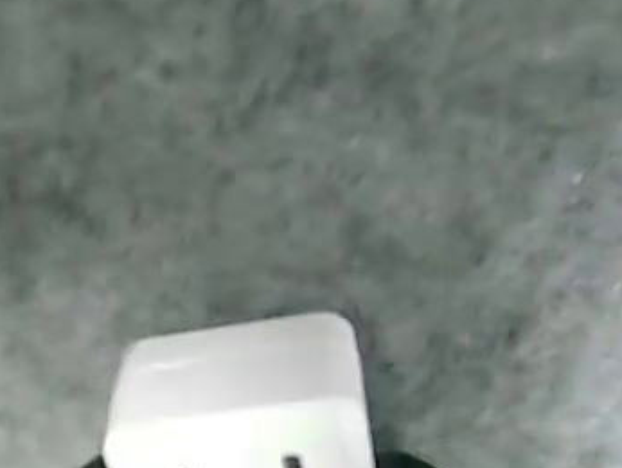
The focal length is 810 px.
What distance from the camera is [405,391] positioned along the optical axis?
0.425 ft

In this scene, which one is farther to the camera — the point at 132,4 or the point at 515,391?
the point at 515,391

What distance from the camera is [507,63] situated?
115 mm

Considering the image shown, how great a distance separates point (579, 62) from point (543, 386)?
5.1 cm

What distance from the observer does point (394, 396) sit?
0.129m

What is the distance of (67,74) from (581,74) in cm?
7.0

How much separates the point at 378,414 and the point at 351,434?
33mm

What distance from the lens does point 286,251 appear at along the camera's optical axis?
0.120m

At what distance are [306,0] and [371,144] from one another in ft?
0.070

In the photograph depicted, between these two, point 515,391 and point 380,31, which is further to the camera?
point 515,391

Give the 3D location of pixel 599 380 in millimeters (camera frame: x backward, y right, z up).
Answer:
(-134, 47, -24)

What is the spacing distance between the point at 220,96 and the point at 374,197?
26mm

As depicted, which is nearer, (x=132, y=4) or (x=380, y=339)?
(x=132, y=4)

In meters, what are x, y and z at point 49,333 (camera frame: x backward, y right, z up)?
(-0.119, -0.039, -0.015)

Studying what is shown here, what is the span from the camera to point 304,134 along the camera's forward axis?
11.5 centimetres

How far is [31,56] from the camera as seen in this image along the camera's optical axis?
106mm

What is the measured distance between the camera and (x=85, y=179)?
11.3 centimetres

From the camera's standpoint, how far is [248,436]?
97 mm

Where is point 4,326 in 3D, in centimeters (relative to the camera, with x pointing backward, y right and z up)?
(-11.8, -4.5, -1.4)

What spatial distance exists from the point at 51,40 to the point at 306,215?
42 millimetres

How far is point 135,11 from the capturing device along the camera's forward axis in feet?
0.349
